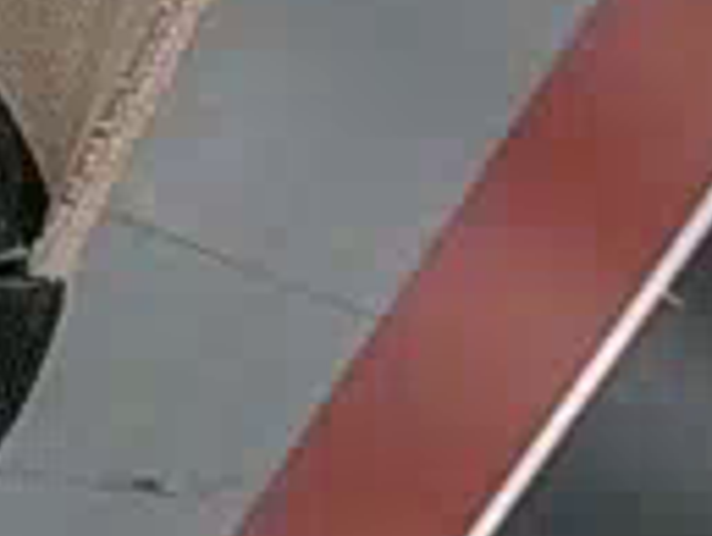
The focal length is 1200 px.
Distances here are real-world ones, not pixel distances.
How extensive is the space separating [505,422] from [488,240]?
60.6 cm

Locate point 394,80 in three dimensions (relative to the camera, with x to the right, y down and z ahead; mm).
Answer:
(65, -294, 1884)

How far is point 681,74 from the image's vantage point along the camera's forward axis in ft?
8.028

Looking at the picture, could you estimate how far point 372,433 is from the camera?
2.398 meters

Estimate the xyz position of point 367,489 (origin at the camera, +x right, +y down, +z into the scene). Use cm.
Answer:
(2.9, 45.9, 250.3)

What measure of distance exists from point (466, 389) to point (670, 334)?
32.41 inches

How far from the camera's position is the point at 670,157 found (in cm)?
259.3

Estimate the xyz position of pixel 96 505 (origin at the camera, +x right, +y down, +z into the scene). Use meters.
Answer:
(-0.411, 0.382, 1.967)

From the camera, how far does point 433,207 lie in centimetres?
212.7

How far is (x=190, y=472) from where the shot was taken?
81.84 inches

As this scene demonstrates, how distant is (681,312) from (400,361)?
106.9 centimetres

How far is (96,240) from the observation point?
5.453ft

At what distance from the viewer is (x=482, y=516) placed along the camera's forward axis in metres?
2.928

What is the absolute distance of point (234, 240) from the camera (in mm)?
1849

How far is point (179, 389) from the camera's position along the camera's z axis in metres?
1.945
